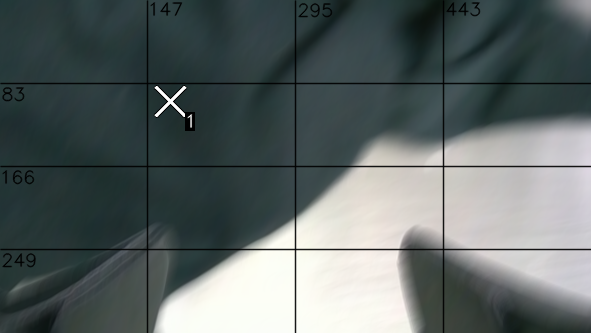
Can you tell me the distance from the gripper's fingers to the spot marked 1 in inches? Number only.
4.4
